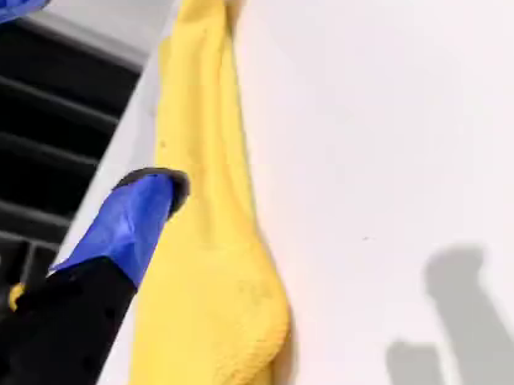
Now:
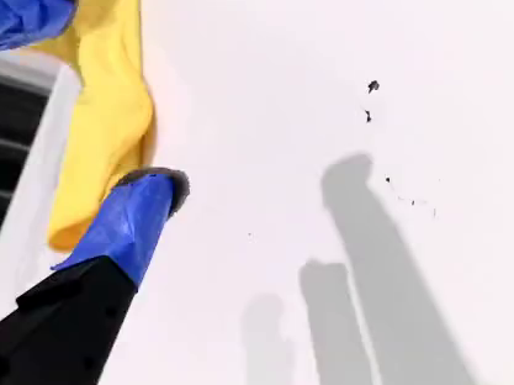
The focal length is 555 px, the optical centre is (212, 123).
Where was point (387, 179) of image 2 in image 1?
out of view
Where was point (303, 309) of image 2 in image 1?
[430, 323]
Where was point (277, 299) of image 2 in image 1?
[399, 308]
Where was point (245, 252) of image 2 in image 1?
[363, 255]
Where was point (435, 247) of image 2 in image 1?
out of view
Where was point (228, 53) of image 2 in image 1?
[354, 48]
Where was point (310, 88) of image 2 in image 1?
[453, 93]
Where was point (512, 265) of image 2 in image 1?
out of view
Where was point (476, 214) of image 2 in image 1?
out of view
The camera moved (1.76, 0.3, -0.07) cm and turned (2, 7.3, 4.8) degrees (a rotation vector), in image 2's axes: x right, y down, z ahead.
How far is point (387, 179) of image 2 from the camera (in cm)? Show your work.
Match in image 1: out of view, so can't triangulate
Estimated depth ≈ 13.5 cm
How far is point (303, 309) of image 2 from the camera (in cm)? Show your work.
Match in image 1: (430, 323)
Lens distortion: small
With the camera's turn undone = (430, 323) rotated by (-2, -7.3, -4.8) degrees = (370, 321)
Disparity in x = 370 - 303 = 67 px
Pixels from centre = 370 - 212 = 158 px
Depth = (focal length * move right - pixels from centre * move ahead) / disparity = (555 * 1.76 - 158 * (-0.07)) / 67 = (976.8 - (-11.06)) / 67 = 987.86 / 67 = 14.7 cm
